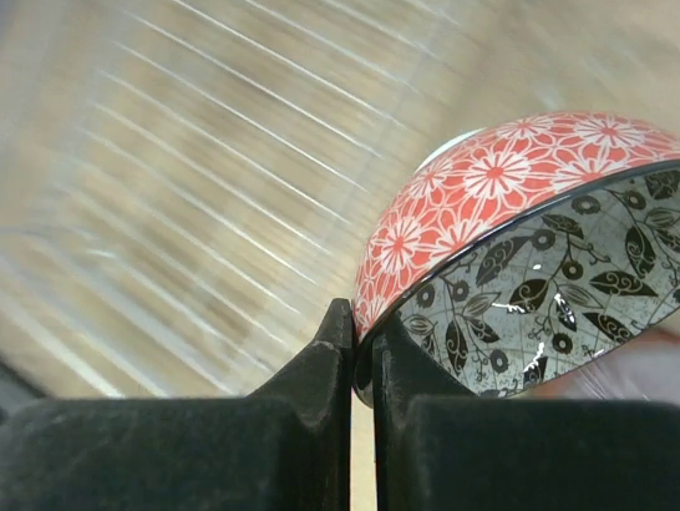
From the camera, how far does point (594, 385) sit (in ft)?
1.13

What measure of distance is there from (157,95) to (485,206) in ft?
1.42

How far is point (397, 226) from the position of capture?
0.12 m

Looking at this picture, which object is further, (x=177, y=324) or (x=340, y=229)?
(x=177, y=324)

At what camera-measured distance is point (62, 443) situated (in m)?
0.03

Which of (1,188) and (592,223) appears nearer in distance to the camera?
(592,223)

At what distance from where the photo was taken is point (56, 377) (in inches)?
20.26

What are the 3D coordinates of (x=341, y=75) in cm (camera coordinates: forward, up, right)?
(40.0, 14.7, 0.2)

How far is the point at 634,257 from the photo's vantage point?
6.50 inches

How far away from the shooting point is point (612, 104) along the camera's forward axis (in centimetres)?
33.6

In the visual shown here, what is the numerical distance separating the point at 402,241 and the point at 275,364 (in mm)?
340

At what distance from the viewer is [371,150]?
1.296 feet

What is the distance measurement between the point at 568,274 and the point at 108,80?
0.46 metres

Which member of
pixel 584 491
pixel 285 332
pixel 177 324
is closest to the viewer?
pixel 584 491

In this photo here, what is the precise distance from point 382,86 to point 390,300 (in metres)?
0.32

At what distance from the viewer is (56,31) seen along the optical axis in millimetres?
492

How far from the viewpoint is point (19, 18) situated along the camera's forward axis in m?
0.51

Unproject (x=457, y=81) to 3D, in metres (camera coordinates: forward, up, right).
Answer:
(0.370, 0.134, 0.091)

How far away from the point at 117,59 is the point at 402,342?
0.47 metres

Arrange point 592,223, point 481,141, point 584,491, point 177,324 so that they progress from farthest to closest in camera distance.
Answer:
1. point 177,324
2. point 592,223
3. point 481,141
4. point 584,491

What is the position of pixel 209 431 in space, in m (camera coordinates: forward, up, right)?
(0.034, -0.012, -0.009)

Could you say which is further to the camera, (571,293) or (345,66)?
(345,66)

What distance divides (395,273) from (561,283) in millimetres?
101
